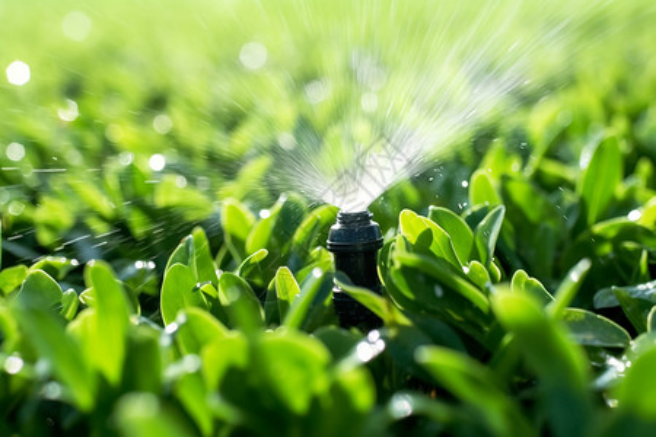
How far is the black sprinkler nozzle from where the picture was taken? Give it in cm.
75.1
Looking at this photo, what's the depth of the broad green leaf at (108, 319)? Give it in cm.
60.6
